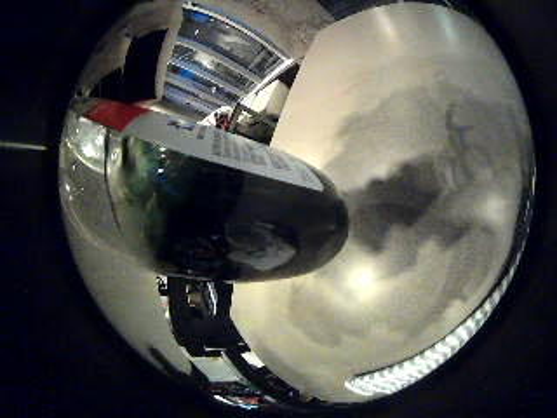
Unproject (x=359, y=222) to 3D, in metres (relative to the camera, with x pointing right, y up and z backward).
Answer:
(0.057, -0.043, -0.106)

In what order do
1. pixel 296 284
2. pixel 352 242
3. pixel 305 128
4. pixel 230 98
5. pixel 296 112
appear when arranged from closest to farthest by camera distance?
1. pixel 352 242
2. pixel 296 284
3. pixel 305 128
4. pixel 296 112
5. pixel 230 98

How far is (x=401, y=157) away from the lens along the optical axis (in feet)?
0.31

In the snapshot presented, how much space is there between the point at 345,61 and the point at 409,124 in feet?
0.57

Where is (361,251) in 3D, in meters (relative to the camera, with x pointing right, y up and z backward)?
(0.057, -0.068, -0.097)

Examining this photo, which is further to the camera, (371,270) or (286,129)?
(286,129)

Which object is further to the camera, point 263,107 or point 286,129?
point 263,107

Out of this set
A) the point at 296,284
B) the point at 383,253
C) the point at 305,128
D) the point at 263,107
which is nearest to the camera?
the point at 383,253

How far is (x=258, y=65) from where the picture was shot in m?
2.19

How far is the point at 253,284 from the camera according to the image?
0.18 meters

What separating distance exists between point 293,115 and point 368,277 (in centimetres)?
25.8

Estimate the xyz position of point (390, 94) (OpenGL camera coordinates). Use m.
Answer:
(0.105, 0.089, -0.109)

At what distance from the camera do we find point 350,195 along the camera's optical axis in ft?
0.39

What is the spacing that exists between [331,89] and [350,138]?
102 millimetres

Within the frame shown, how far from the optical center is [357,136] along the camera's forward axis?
131mm

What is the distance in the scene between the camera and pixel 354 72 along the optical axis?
15.4cm

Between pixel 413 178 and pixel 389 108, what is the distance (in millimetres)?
78

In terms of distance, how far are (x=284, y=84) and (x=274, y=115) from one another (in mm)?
427

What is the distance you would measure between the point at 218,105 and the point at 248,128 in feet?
8.81

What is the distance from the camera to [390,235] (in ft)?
0.27

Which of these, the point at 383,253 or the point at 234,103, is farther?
the point at 234,103

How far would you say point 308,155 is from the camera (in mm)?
176

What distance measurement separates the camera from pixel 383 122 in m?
0.11
